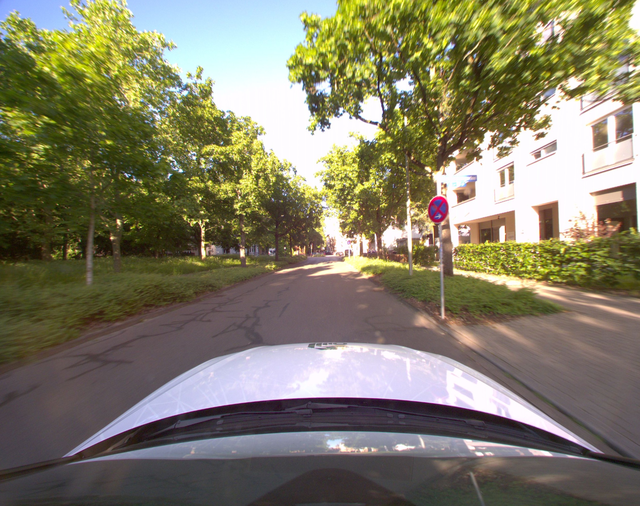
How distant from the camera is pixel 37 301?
16.9 ft

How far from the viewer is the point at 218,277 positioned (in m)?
12.8

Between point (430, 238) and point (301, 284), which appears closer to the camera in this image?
point (301, 284)

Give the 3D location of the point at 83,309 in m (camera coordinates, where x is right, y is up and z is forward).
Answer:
(-5.16, -1.22, 5.14)

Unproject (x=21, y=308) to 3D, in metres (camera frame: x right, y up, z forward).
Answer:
(-6.32, -1.17, 5.00)

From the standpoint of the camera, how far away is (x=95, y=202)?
6487 mm

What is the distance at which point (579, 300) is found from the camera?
590cm

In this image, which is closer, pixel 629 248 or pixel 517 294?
pixel 517 294

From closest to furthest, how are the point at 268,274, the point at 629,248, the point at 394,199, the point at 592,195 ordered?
the point at 629,248 → the point at 592,195 → the point at 268,274 → the point at 394,199

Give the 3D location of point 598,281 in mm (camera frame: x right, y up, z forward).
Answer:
(7906, -849, 6920)

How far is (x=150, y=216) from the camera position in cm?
764

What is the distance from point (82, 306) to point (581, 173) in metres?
18.7

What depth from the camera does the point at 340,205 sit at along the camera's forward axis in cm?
1793

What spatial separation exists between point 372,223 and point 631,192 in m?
11.9

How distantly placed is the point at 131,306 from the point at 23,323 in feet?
6.06

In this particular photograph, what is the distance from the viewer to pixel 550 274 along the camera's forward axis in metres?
8.37

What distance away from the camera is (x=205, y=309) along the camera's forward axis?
717cm

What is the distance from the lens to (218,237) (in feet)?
118

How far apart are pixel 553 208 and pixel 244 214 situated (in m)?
19.9

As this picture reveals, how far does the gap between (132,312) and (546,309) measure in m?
9.82

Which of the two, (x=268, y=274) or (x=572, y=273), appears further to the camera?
(x=268, y=274)

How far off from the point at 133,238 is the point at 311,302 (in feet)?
75.4

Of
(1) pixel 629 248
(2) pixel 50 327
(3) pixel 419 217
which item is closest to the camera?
(2) pixel 50 327
